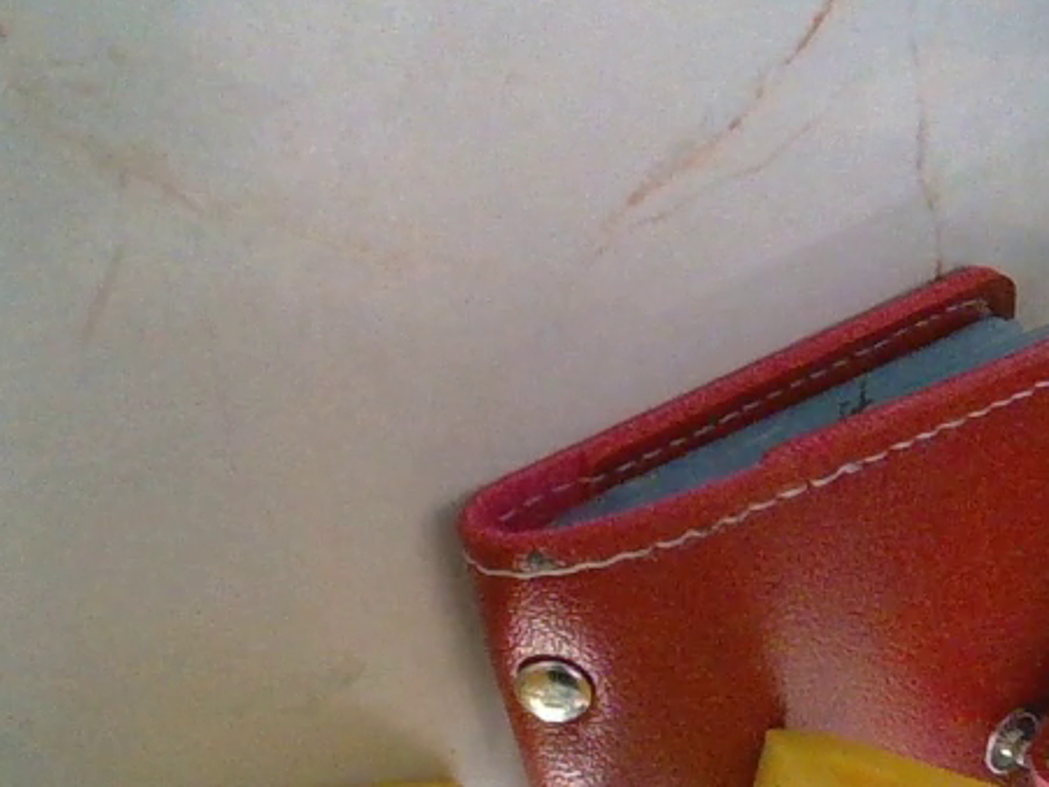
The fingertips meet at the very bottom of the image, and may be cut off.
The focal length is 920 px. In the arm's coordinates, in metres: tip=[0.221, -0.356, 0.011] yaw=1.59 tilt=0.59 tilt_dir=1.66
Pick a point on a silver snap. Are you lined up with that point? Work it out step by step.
Silver snap: pixel (554, 690)
Spot straight below the gripper: (593, 772)
Gap right in the image ≈ -0.011 m
Gap up in the image ≈ 0.022 m
Image right, in the arm's axes = (cos(yaw), sin(yaw)) = (cos(1.59), sin(1.59)) = (-0.019, 1.000)
Image up, in the arm's axes = (-sin(yaw), cos(yaw)) = (-1.000, -0.019)
Move = gap right × image right + gap up × image up = -0.011 × (-0.019, 1.000) + 0.022 × (-1.000, -0.019) = (-0.022, -0.011) m
Target = tip + move = (0.221, -0.356) + (-0.022, -0.011) = (0.199, -0.367) m
Length of the move = √((-0.022)² + (-0.011)²) = 0.025 m
Lined up (within 0.02 m)? 0.025 ≥ 0.02, so no
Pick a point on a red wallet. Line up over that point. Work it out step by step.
Red wallet: pixel (915, 583)
Spot straight below the gripper: (593, 772)
Gap right in the image ≈ 0.024 m
Gap up in the image ≈ 0.023 m
Image right, in the arm's axes = (cos(yaw), sin(yaw)) = (cos(1.59), sin(1.59)) = (-0.019, 1.000)
Image up, in the arm's axes = (-sin(yaw), cos(yaw)) = (-1.000, -0.019)
Move = gap right × image right + gap up × image up = 0.024 × (-0.019, 1.000) + 0.023 × (-1.000, -0.019) = (-0.023, 0.024) m
Target = tip + move = (0.221, -0.356) + (-0.023, 0.024) = (0.198, -0.332) m
Length of the move = √((-0.023)² + 0.024²) = 0.033 m
Lined up already (within 0.02 m)? 0.033 ≥ 0.02, so no
